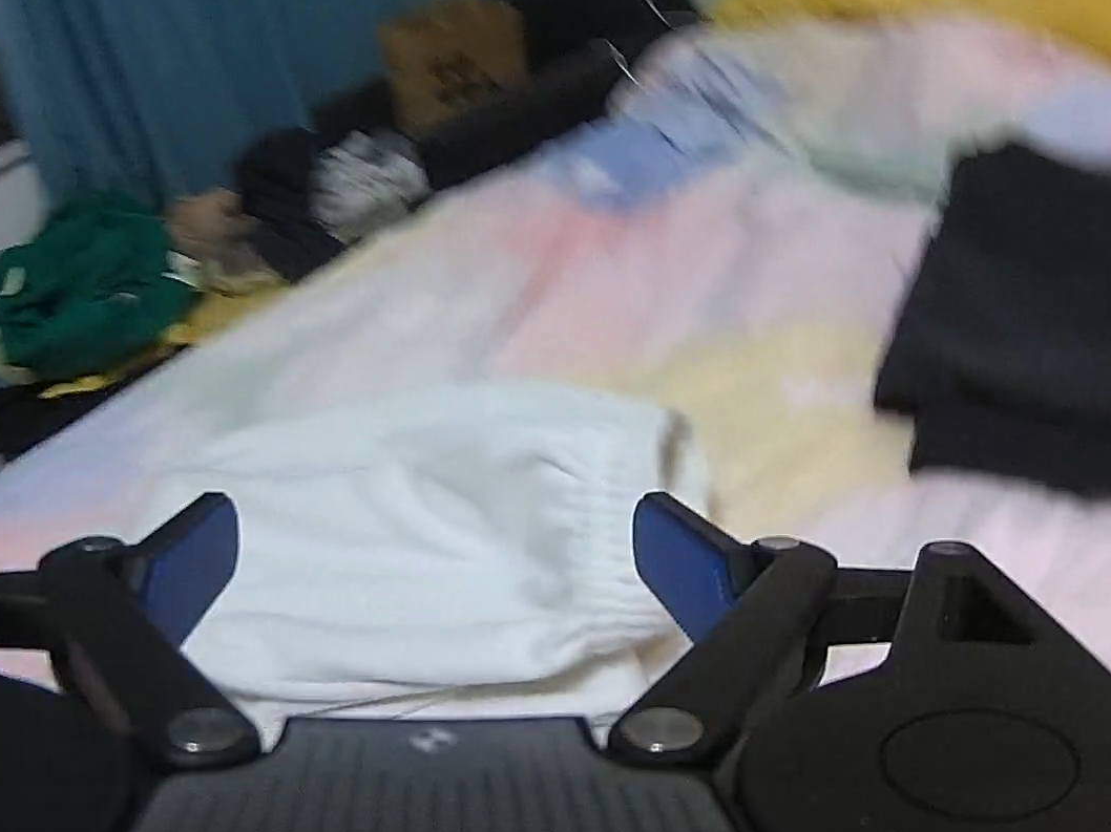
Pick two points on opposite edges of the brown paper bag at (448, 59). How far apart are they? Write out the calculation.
Physical size ≈ 35.6 cm
Endpoints: (390, 84), (522, 29)
Size in pixels = sqrt((522 - 390)^2 + (84 - 29)^2) = 143 px
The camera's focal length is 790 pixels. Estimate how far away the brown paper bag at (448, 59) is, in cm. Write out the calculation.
Distance = focal length * physical size / size in pixels = 790 * 35.6 / 143 = 196.7 cm
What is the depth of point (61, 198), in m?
1.677
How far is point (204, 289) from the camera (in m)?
1.497
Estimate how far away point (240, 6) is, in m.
1.805
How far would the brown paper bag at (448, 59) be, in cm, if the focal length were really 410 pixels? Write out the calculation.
Distance = focal length * physical size / size in pixels = 410 * 35.6 / 143 = 102.1 cm
